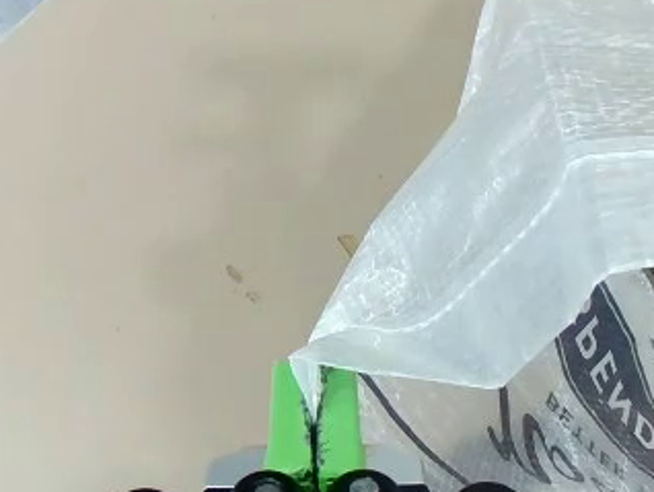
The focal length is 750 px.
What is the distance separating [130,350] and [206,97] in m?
0.137

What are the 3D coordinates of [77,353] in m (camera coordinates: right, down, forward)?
(-0.134, 0.059, 0.384)

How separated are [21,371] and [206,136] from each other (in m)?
0.173

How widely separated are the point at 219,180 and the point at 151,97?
0.052 metres

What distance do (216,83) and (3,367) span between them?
203 mm

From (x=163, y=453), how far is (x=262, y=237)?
0.439ft

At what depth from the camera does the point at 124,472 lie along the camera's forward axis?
39.4cm

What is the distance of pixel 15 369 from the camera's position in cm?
39.2

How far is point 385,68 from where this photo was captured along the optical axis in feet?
1.086

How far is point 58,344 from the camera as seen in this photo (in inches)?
15.13

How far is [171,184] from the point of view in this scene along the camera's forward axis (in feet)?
1.172

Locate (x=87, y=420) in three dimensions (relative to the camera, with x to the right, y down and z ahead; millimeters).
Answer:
(-131, 98, 391)

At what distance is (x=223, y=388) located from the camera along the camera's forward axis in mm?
374

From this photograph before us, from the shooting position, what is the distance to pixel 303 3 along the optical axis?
330 mm

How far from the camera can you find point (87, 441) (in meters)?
0.394

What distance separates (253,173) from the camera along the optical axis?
1.148 feet

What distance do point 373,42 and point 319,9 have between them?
29 mm

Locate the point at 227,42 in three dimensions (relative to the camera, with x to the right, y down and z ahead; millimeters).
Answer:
(-47, -95, 339)
